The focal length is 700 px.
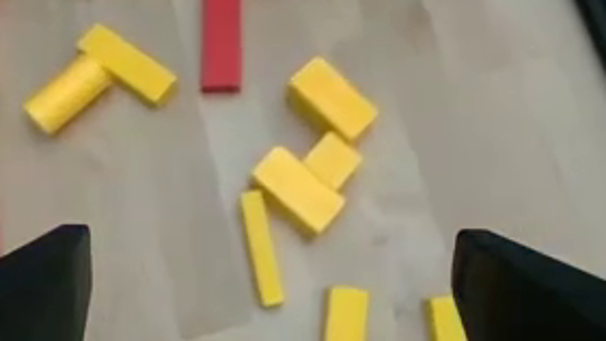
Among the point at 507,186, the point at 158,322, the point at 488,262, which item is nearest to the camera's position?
the point at 488,262

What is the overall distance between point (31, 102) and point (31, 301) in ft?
1.395

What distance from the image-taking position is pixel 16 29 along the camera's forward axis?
0.504 metres

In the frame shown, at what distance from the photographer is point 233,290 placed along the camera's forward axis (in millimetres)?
473

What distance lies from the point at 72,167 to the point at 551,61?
0.363 m

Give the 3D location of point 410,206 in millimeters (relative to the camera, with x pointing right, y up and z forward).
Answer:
(73, -24, 502)

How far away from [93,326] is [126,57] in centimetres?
19.0

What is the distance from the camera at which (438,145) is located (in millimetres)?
516

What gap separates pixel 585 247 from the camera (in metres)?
0.507

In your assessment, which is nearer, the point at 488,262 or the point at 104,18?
the point at 488,262

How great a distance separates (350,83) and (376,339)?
182 mm

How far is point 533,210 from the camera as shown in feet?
1.675

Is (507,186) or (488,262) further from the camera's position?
(507,186)

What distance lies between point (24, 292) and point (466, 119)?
18.76 inches

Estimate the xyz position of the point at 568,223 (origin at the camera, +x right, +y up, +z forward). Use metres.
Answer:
(0.181, -0.036, 0.511)

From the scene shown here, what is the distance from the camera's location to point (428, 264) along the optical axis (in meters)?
0.492

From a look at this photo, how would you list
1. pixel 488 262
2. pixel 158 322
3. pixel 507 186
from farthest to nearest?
1. pixel 507 186
2. pixel 158 322
3. pixel 488 262

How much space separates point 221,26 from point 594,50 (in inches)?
11.09

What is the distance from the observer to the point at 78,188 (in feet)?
1.569

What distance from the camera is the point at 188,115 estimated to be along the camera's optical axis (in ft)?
1.645

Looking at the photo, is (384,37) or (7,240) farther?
(384,37)

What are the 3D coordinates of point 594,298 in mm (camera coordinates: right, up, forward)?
(33, -14, 85)

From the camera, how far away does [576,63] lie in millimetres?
544
